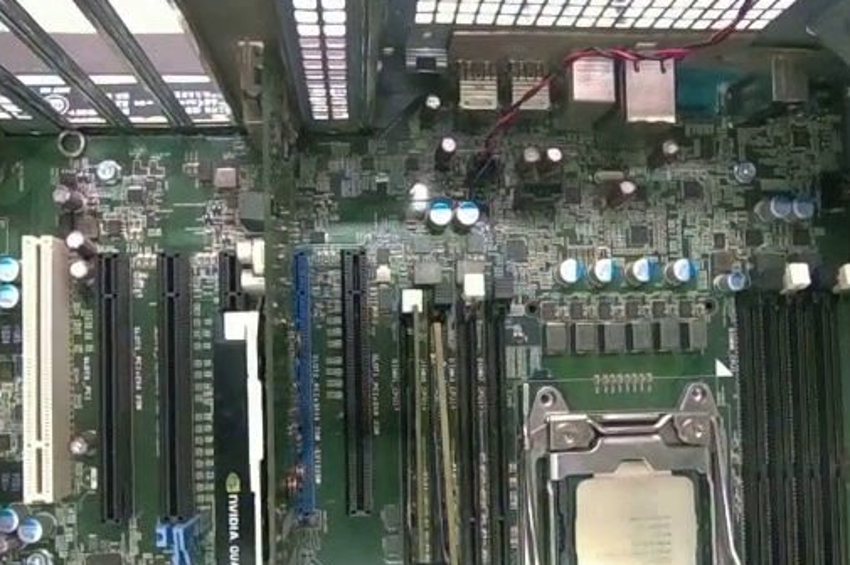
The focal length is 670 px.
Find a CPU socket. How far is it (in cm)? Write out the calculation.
Pixel: (630, 555)
Endpoints: (522, 523), (731, 520)
Size in the image = sqrt((731 - 522)^2 + (523 - 520)^2) = 209 px
True size ≈ 7.7 cm
Depth = focal length * true size / size in the image = 670 * 7.7 / 209 = 24.7 cm
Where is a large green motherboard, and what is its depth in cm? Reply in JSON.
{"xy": [366, 278], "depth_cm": 23.0}
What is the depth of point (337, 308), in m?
0.234
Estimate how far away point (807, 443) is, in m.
0.242
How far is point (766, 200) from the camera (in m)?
0.245
